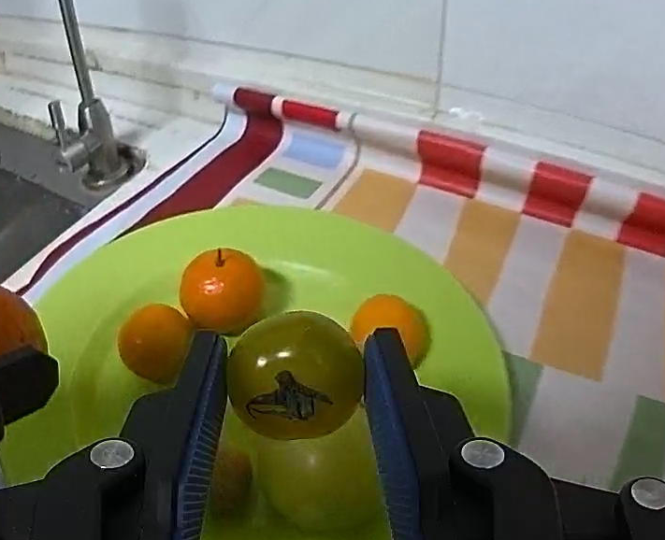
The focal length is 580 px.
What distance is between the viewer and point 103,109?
0.375 metres

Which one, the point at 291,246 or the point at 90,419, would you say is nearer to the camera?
the point at 90,419

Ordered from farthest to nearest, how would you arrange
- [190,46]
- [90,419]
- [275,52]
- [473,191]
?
[190,46] > [275,52] > [473,191] > [90,419]

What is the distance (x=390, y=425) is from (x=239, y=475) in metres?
0.127

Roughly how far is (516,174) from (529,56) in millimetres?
70

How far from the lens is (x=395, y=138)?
13.88 inches

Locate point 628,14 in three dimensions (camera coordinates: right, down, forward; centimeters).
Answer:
(16.3, -13.1, 26.0)

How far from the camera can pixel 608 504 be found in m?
0.072

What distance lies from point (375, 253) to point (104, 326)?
14.1 centimetres

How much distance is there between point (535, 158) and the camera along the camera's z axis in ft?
1.055

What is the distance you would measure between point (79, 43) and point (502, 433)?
33.9 centimetres

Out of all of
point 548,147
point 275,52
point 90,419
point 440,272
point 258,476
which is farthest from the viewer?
point 275,52

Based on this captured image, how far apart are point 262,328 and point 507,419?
141 mm

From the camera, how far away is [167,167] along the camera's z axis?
389mm

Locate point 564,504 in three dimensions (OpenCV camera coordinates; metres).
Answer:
(0.033, 0.034, 0.073)

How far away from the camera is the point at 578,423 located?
240 mm

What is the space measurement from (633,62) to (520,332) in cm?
16.2

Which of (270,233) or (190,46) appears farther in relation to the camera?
(190,46)

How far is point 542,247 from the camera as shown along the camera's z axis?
0.324 meters

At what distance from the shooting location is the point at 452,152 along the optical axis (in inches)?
13.34

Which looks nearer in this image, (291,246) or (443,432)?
(443,432)

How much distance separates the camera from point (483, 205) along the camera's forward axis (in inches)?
13.92

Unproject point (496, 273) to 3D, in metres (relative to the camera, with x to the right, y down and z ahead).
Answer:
(0.090, 0.003, 0.310)
